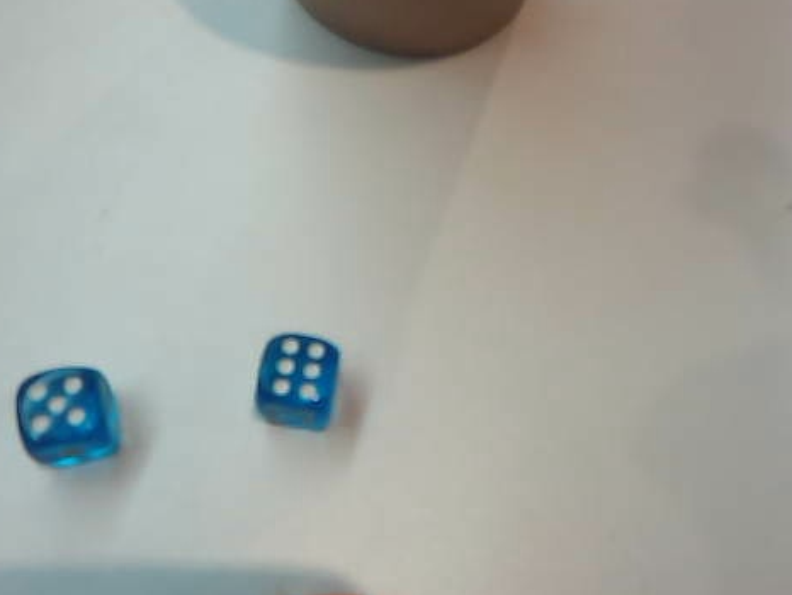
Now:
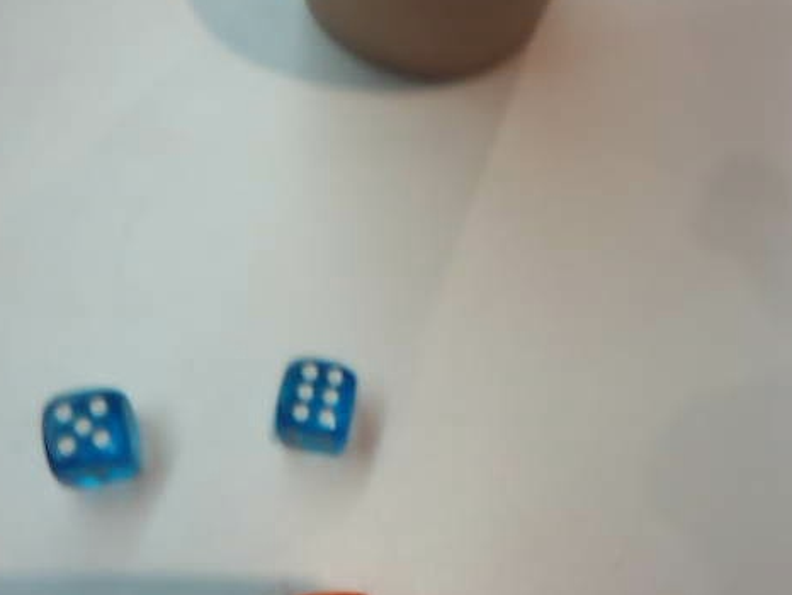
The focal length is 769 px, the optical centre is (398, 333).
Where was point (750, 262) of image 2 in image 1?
[743, 235]
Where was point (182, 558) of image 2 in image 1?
[162, 539]
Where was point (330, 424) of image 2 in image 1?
[313, 397]
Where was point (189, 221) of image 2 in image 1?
[170, 202]
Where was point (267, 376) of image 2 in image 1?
[247, 351]
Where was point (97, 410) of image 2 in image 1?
[72, 388]
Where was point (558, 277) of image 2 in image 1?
[547, 253]
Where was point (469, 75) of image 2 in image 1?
[455, 54]
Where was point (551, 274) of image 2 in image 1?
[540, 250]
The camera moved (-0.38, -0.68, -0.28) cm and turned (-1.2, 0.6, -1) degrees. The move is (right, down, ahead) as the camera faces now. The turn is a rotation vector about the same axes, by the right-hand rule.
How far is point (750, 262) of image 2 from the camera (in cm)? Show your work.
Same point in image 1: (743, 235)
Lens distortion: small
Without the rotation = (743, 235) rotated by (1.2, -0.6, 1) degrees = (736, 225)
Shift in y = 225 - 262 = -37 px
Pixels from centre = 225 - 333 = -108 px
Depth = (focal length * move down - pixels from centre * move ahead) / shift = (769 * (-0.68) - (-108) * (-0.28)) / (-37) = (-522.92 - 30.24) / (-37) = -553.16 / (-37) = 15.0 cm
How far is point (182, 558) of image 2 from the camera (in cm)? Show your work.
Same point in image 1: (162, 539)
Lens distortion: small
Without the rotation = (162, 539) rotated by (1.2, -0.6, 1) degrees = (151, 518)
Shift in y = 518 - 558 = -40 px
Pixels from centre = 518 - 333 = 185 px
Depth = (focal length * move down - pixels from centre * move ahead) / shift = (769 * (-0.68) - 185 * (-0.28)) / (-40) = (-522.92 - (-51.8)) / (-40) = -471.12 / (-40) = 11.8 cm
